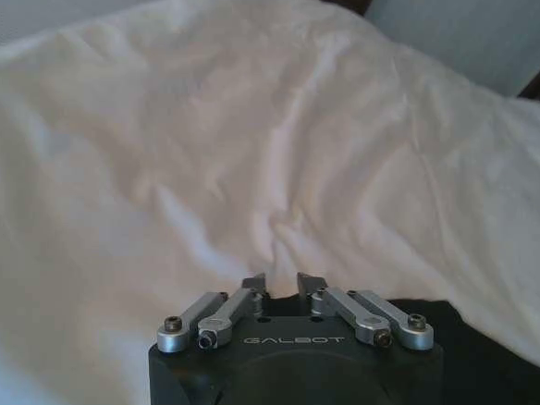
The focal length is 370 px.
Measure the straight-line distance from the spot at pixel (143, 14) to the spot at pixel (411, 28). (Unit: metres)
2.94 m
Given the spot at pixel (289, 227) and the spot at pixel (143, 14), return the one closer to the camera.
The spot at pixel (289, 227)
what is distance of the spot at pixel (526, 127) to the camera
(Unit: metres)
0.96 m
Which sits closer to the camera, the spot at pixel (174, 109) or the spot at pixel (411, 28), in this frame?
The spot at pixel (174, 109)
